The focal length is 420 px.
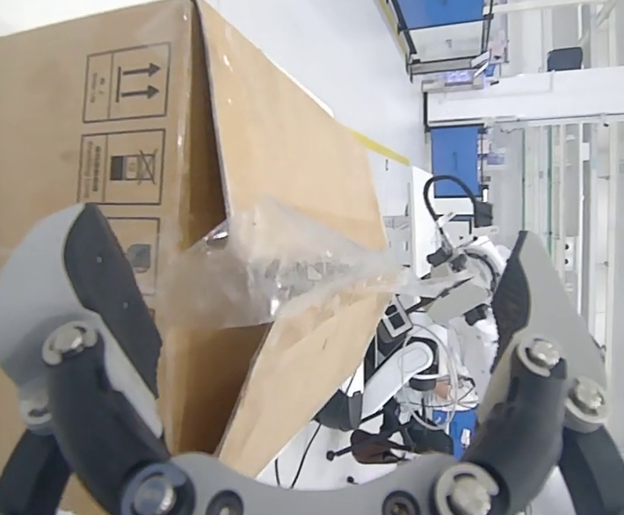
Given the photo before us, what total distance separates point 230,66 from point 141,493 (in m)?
0.176

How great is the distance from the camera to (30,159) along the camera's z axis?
202 mm

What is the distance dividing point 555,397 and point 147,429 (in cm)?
7.3

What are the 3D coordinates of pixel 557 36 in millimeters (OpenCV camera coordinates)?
(3455, -3095, 5484)

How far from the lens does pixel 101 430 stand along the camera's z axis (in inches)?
2.84

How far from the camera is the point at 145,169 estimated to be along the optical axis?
0.176 metres

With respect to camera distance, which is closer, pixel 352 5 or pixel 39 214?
pixel 39 214

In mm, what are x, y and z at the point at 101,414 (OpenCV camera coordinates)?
(-36, 27, 74)

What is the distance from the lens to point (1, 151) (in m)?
0.210

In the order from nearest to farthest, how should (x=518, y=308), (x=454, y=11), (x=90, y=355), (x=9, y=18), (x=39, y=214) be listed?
(x=90, y=355) < (x=518, y=308) < (x=39, y=214) < (x=9, y=18) < (x=454, y=11)

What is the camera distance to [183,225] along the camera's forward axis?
0.575ft

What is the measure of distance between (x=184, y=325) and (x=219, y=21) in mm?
138

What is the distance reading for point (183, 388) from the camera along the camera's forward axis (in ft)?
0.595

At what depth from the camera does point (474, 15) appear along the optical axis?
443.1 centimetres

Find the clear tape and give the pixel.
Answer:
(279, 269)

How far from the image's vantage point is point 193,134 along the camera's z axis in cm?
17.7

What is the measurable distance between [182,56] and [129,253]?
0.087 metres

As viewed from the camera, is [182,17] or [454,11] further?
[454,11]
